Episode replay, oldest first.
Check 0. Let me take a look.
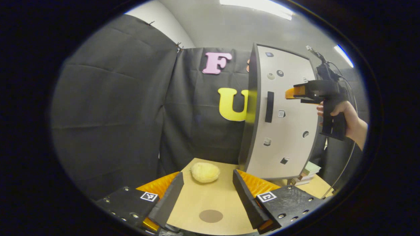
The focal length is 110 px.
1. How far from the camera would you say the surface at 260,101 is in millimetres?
around 429 mm
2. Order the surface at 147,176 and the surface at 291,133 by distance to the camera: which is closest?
the surface at 291,133
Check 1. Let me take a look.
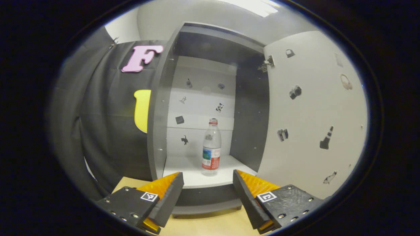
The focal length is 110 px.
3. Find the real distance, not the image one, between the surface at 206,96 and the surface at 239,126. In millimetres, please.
around 251 mm
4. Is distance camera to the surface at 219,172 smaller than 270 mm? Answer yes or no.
no
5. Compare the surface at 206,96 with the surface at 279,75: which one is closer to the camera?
the surface at 279,75
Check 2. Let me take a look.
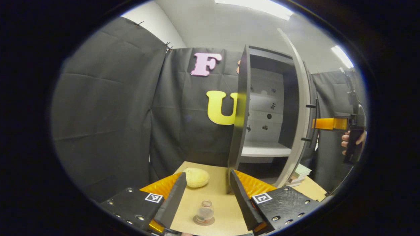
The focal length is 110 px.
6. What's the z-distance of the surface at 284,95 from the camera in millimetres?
around 669 mm
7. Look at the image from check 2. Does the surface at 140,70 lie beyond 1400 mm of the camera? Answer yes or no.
no
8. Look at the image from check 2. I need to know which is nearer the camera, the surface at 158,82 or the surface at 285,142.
the surface at 285,142
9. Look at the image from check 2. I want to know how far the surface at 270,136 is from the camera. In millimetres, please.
around 709 mm
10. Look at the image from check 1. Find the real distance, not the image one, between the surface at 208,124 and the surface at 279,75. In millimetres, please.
around 421 mm
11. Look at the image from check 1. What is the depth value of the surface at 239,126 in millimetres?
around 532 mm
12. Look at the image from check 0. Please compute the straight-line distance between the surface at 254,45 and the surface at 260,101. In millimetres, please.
around 391 mm
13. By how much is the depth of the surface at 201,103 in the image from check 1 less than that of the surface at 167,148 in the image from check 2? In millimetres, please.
349 mm
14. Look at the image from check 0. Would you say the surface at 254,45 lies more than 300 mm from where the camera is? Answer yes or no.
yes
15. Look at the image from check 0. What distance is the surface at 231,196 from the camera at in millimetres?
around 429 mm
